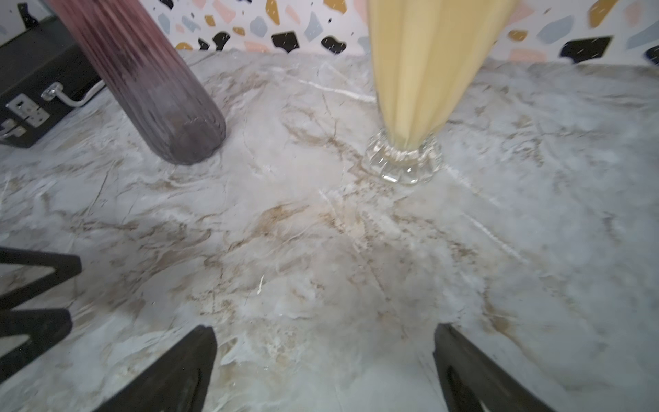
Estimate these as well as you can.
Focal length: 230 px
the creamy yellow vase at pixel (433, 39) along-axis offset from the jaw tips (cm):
11.3
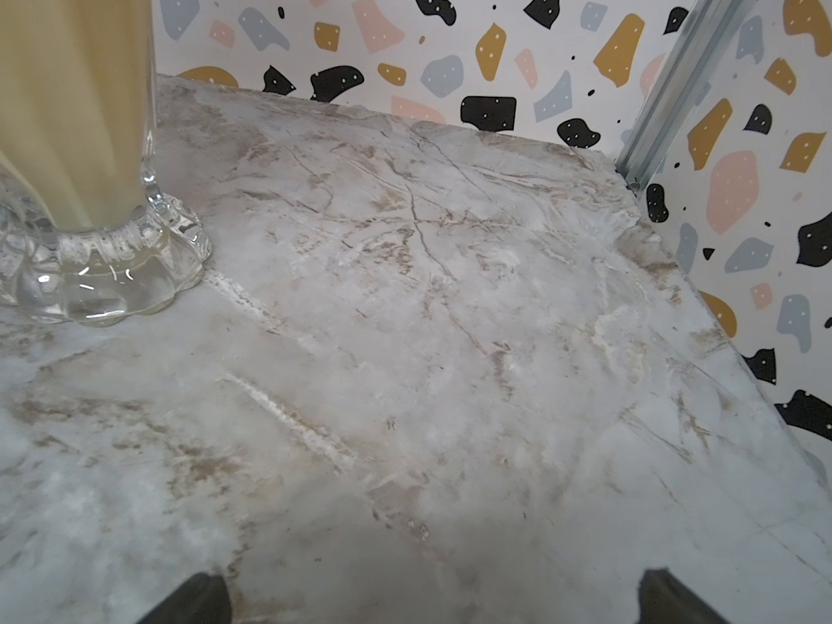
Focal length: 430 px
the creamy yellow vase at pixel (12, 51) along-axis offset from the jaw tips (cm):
8.4
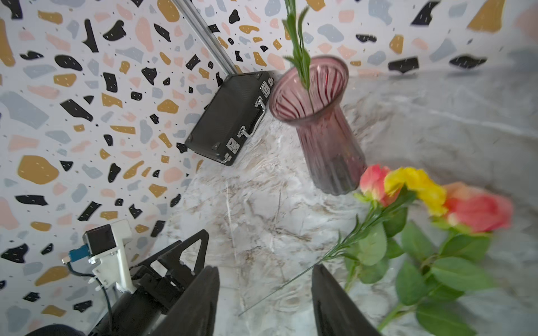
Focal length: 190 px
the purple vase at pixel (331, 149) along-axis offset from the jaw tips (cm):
19.0
